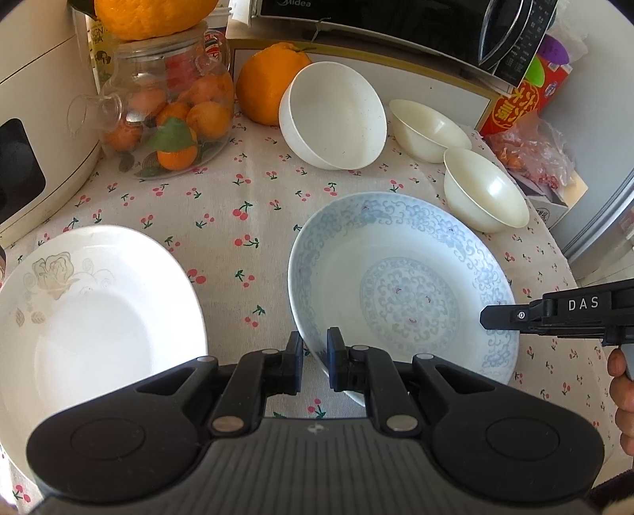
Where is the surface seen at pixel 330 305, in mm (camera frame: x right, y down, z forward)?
(11, 23, 188)

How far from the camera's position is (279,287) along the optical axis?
0.195 m

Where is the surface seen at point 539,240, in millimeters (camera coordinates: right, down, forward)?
(296, -38, 303)

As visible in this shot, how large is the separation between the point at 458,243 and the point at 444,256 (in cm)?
1.7

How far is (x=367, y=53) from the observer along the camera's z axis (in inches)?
13.62

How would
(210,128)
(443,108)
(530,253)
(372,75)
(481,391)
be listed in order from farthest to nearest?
(443,108) → (372,75) → (530,253) → (210,128) → (481,391)

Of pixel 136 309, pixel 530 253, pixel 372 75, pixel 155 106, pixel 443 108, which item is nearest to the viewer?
pixel 136 309

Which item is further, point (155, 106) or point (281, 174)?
point (281, 174)

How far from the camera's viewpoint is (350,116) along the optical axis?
26.7 centimetres

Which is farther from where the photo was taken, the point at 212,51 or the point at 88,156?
the point at 212,51

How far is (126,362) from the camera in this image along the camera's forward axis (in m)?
0.146

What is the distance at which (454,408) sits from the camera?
6.1 cm

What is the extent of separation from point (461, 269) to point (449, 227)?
0.120 ft

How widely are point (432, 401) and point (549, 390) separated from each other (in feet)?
0.744

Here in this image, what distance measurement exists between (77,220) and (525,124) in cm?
85.4

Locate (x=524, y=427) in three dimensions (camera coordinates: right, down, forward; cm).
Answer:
(4.9, 3.7, 4.9)

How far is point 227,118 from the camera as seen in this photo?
0.246 m

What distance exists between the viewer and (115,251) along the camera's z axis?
16.4 centimetres

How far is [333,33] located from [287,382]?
0.470 metres

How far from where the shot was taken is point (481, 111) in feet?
1.495

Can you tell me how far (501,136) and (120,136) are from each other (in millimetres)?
771

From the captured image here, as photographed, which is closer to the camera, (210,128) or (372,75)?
(210,128)

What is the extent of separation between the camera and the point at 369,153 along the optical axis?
268 mm
